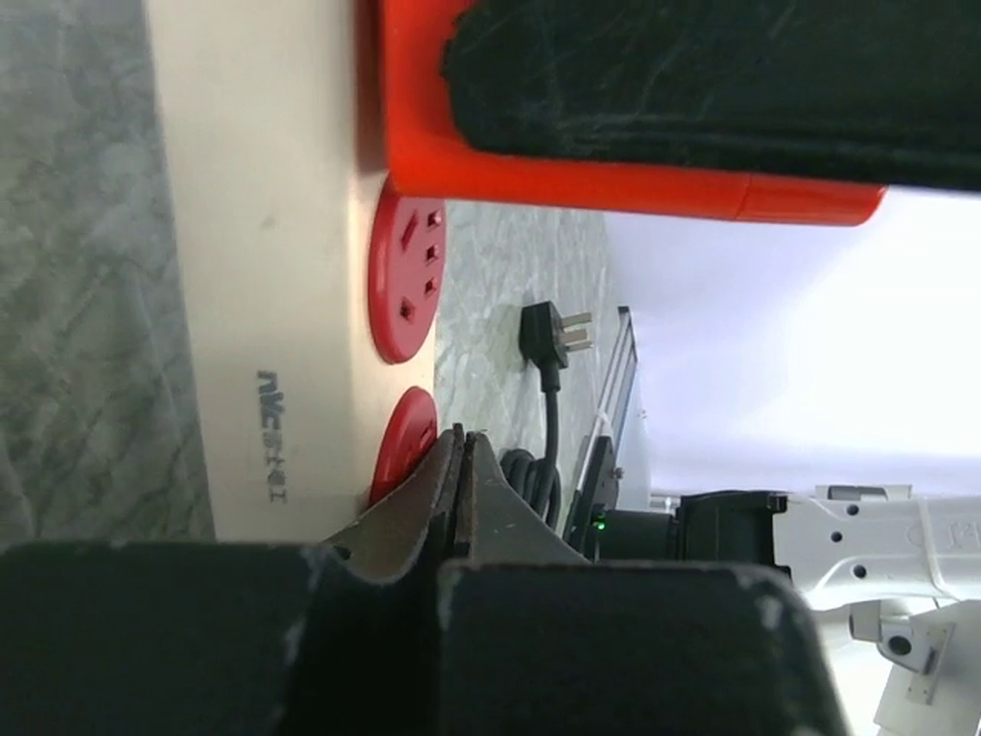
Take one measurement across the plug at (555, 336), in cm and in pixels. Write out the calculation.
Physical size ≈ 5.0 cm
Endpoints: (555, 307), (555, 391)
Size in pixels = 391 - 307 = 84 px
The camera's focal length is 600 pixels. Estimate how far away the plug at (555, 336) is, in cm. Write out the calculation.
Depth = focal length × physical size / size in pixels = 600 × 5.0 / 84 = 35.7 cm
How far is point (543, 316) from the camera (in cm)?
34.5
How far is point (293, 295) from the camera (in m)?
0.087
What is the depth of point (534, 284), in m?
0.376
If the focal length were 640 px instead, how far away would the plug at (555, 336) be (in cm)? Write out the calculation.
Depth = focal length × physical size / size in pixels = 640 × 5.0 / 84 = 38.1 cm
